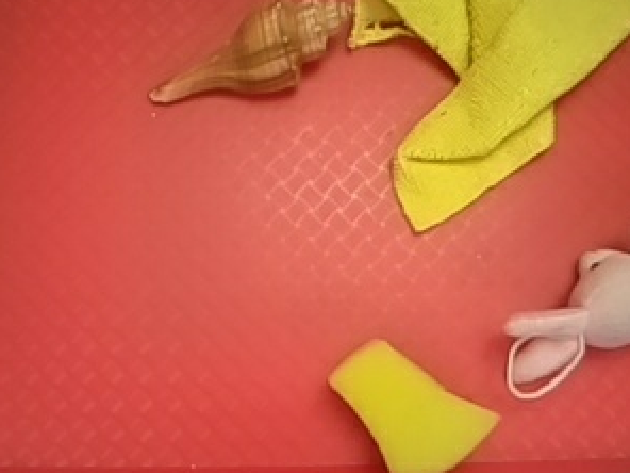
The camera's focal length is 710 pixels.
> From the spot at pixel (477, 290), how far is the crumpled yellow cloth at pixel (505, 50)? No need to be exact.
96 mm
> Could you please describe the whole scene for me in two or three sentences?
A few unrelated items lie spread out on a red surface with a woven-looking texture. There is a brown spiral seashell, a folded yellow cloth, a yellow sponge-like piece and part of a pale pink toy animal with long ears. The toy and the cloth are partly cut off by the edges of the photo.
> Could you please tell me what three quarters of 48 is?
It is 36.
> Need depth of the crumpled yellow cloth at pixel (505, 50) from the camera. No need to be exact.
283 mm
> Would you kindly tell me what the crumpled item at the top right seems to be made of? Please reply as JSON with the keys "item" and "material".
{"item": "crumpled yellow cloth", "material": "textured fabric"}
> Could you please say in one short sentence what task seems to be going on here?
No task is clearly under way, though the scattered items might be waiting to be picked up or sorted.
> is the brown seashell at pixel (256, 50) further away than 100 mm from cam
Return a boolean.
true
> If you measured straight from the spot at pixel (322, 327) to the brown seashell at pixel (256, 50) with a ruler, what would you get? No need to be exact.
109 mm
